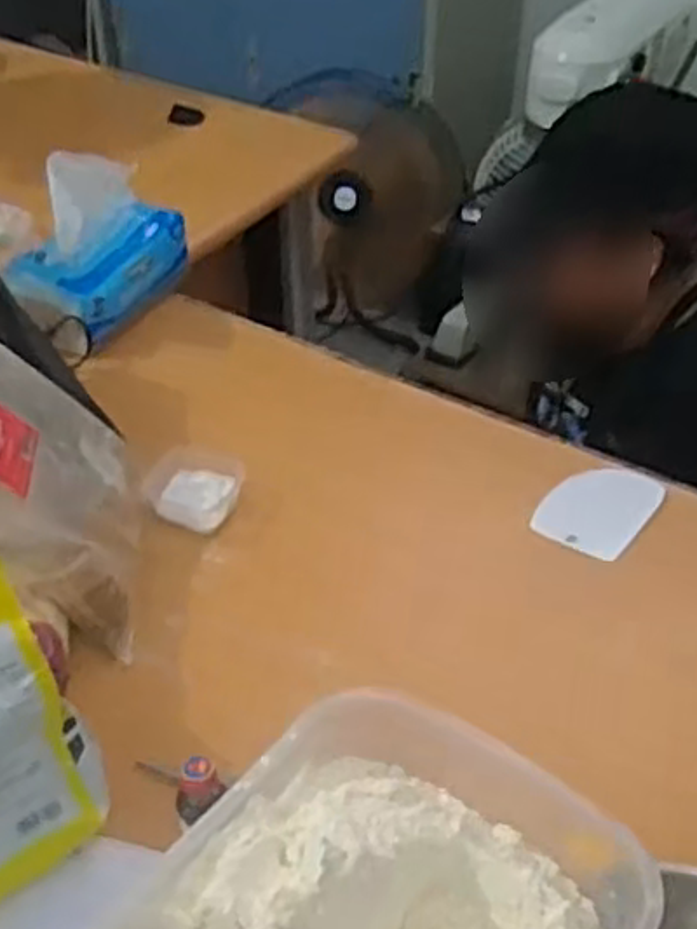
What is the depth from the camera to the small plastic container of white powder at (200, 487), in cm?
94.7
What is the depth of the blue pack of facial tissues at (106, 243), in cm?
110.2
